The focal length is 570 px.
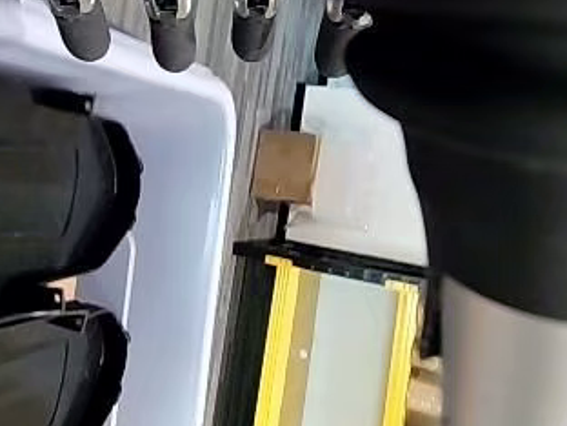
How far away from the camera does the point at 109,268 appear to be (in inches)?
17.57

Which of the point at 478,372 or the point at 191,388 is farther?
the point at 191,388

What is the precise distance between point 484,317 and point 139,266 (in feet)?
1.414

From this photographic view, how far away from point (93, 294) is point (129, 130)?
132 mm

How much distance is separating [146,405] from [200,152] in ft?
0.706

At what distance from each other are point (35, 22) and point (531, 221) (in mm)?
233

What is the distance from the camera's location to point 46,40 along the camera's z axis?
0.792 ft

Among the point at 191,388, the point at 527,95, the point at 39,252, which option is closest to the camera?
the point at 527,95

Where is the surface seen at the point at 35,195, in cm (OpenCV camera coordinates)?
(-15.3, -1.0, 33.5)

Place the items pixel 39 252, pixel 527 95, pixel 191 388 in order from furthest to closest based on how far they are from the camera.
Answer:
pixel 191 388 → pixel 39 252 → pixel 527 95

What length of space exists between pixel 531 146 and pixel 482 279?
0.018m

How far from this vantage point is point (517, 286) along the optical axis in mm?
66

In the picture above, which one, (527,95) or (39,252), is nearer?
(527,95)

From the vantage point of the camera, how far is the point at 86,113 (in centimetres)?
36.8

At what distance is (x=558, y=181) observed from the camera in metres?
0.058

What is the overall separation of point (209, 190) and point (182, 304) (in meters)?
0.099

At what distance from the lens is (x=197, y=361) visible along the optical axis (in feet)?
1.544

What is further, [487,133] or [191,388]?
[191,388]

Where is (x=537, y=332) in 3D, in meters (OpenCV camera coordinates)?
(0.027, 0.013, 0.068)

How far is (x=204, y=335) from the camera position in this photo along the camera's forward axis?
47.2 centimetres

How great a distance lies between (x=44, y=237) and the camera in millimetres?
349

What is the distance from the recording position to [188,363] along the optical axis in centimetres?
47.1

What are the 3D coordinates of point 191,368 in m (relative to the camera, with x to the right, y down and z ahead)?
(-0.077, 0.128, 0.470)
